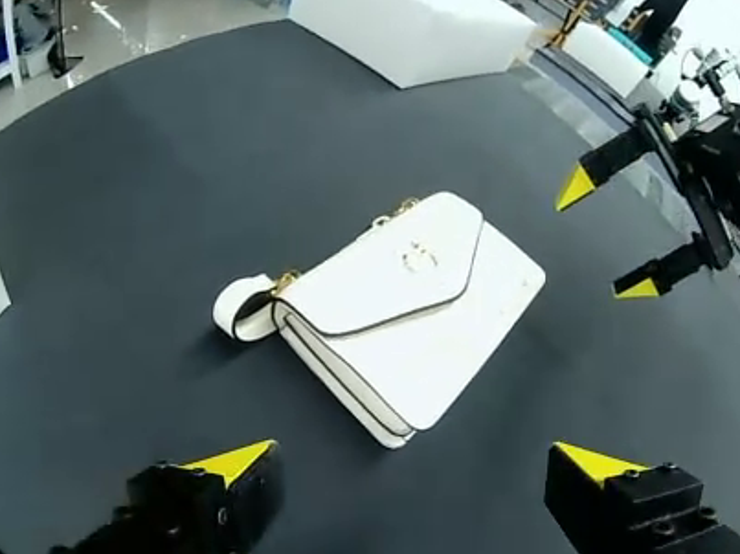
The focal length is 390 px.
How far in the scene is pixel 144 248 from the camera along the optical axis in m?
0.300

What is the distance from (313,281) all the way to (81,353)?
195 mm

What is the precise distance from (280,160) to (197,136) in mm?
105

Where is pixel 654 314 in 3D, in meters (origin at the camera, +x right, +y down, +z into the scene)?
(0.419, 0.046, 0.462)

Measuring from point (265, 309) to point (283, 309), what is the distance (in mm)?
20

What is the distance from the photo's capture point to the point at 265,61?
513mm

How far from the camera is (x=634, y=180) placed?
2.319 ft

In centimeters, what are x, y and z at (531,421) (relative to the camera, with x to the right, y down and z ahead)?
(14.5, 13.0, 31.3)

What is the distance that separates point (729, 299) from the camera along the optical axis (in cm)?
61.6

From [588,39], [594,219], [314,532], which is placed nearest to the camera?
[314,532]

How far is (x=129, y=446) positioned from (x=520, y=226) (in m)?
0.468

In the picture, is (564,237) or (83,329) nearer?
(83,329)

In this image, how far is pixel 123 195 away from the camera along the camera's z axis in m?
0.322

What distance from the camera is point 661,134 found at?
0.207m

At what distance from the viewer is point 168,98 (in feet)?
1.361

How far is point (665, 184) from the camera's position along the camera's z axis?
800 mm

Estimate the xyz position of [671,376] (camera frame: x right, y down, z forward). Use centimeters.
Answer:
(41.2, 13.0, 40.4)

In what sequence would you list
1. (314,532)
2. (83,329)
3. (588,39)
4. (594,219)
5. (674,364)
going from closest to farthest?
(314,532) < (83,329) < (674,364) < (594,219) < (588,39)

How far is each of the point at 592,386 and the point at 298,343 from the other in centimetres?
30.6

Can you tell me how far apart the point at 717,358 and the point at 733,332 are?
0.175 meters

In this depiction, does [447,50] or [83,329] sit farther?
[447,50]

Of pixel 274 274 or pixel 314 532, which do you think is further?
pixel 274 274

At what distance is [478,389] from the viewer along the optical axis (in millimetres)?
316
